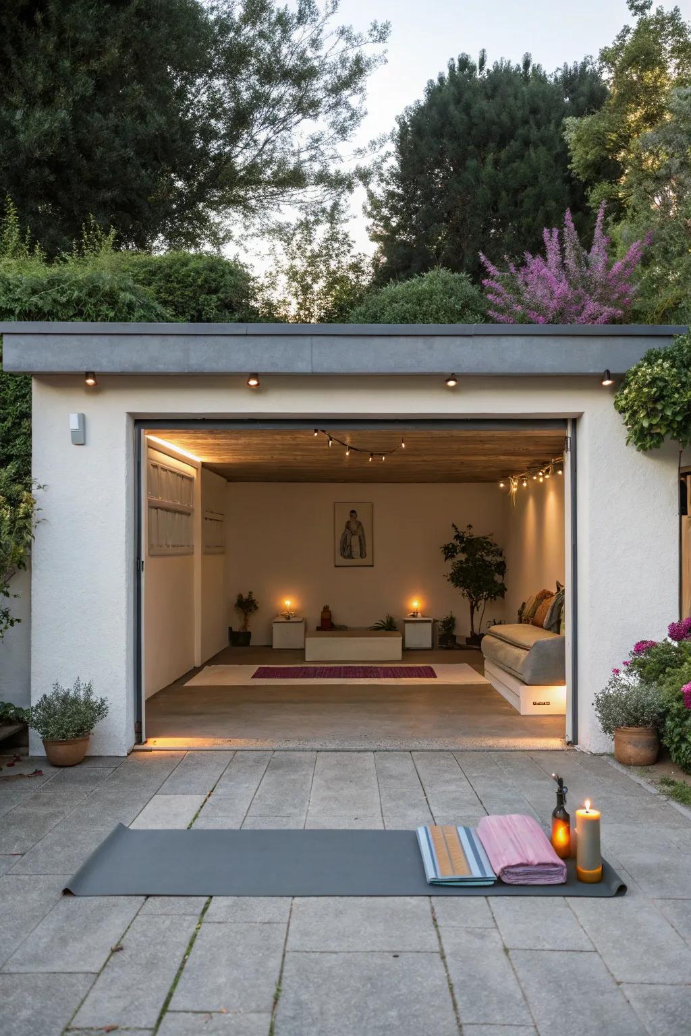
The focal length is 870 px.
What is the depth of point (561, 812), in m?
3.830
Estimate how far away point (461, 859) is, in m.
3.787
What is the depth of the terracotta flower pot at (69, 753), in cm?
557.0
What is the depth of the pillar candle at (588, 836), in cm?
357.4
